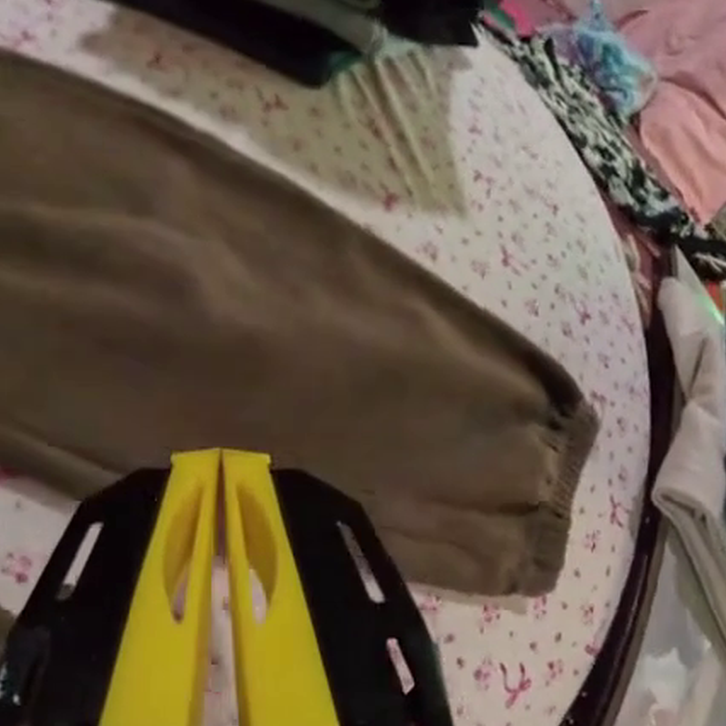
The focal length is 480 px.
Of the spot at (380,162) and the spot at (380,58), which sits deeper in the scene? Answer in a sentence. Of the spot at (380,162) and the spot at (380,58), the one with the larger depth is the spot at (380,58).
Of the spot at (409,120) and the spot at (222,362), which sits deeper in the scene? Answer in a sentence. Of the spot at (409,120) and the spot at (222,362), the one with the larger depth is the spot at (409,120).
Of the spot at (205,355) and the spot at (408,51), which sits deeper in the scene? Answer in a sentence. Of the spot at (205,355) and the spot at (408,51), the one with the larger depth is the spot at (408,51).
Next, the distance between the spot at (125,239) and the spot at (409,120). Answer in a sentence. The vector from the spot at (125,239) to the spot at (409,120) has a length of 12.3 inches.
